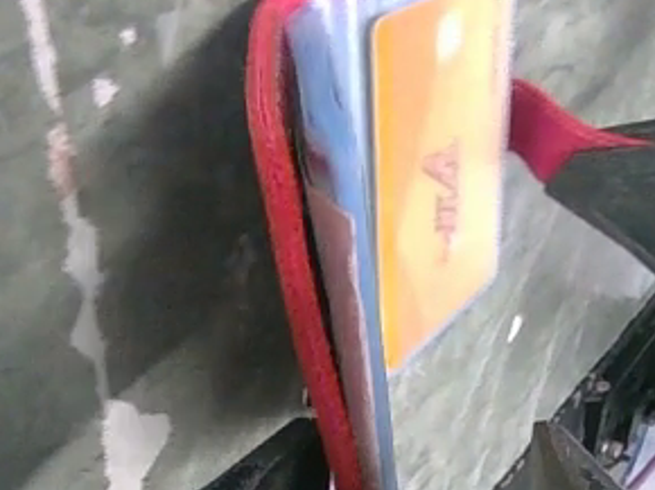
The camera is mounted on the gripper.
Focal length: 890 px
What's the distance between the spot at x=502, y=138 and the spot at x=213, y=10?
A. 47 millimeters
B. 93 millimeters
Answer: B.
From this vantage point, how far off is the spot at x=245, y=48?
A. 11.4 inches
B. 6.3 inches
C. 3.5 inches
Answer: B.
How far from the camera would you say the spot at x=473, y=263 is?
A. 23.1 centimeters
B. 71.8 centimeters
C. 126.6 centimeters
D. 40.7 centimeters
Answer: A.
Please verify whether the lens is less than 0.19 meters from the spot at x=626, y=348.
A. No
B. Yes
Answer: A.
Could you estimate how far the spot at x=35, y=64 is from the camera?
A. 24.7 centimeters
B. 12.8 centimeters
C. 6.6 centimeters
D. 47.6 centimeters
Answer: B.
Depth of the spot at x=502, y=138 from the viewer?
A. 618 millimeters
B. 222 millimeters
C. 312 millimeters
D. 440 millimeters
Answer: B.
